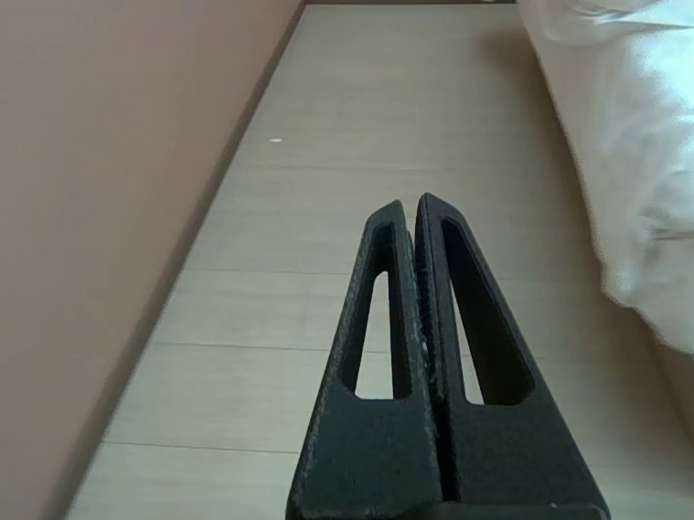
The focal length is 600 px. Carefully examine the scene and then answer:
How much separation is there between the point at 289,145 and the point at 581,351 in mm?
918

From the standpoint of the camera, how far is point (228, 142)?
1.51 m

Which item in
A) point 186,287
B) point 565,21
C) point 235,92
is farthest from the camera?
point 235,92

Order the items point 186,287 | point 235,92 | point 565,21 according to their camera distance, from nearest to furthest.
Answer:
point 565,21 < point 186,287 < point 235,92

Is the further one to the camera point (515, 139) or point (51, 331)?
point (515, 139)

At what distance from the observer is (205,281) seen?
3.872 feet

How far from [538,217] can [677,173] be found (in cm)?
80.7

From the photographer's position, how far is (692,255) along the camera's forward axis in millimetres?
522

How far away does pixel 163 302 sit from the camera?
1.14m

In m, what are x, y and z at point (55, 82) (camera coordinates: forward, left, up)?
(0.781, 0.384, 0.234)

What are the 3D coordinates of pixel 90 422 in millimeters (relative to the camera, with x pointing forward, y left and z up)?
(895, 382, -242)

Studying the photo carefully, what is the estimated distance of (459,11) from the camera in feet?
7.68

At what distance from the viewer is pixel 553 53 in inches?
40.24

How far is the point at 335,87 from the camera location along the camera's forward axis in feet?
6.07

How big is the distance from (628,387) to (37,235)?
0.89 meters

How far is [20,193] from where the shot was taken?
0.72 meters

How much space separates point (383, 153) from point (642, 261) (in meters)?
1.01

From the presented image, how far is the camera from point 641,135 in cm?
57.4

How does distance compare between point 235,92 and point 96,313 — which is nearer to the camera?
point 96,313

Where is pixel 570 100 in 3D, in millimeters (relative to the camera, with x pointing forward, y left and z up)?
(903, -343, 246)

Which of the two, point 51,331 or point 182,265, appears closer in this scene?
point 51,331

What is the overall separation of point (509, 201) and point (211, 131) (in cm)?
70.7

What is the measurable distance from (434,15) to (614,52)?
1808 mm
